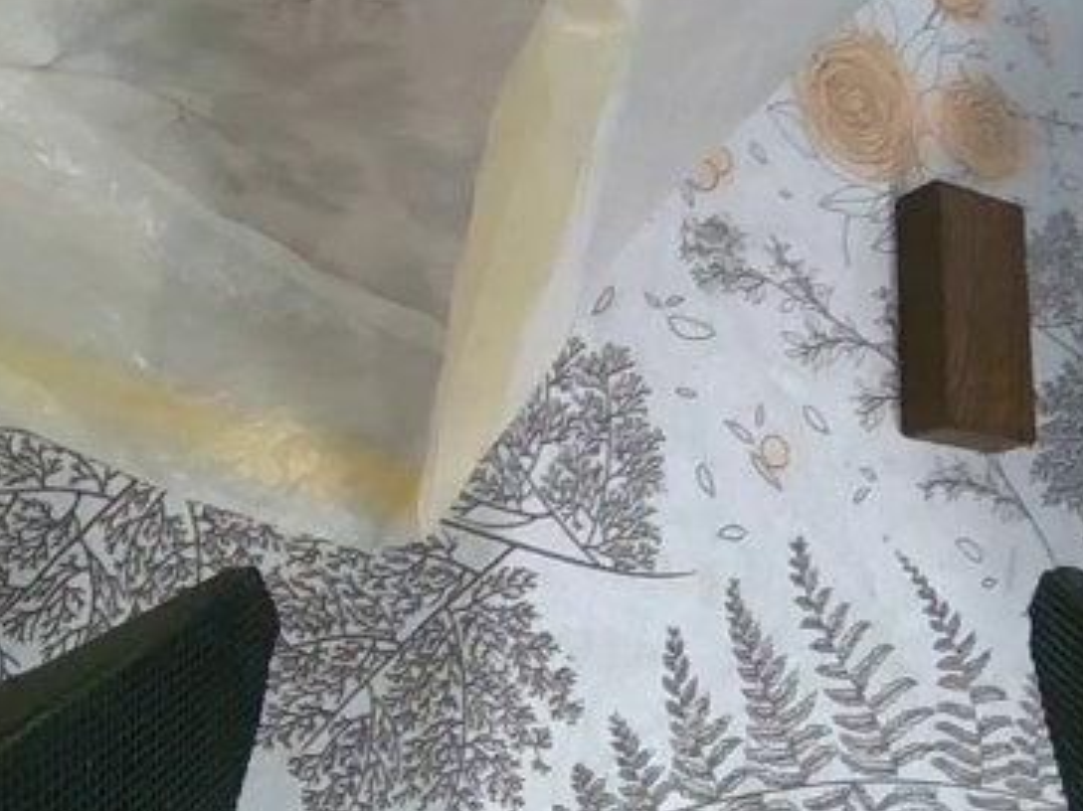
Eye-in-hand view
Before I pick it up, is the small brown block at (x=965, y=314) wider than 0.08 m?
No

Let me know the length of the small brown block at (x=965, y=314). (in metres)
0.062 m

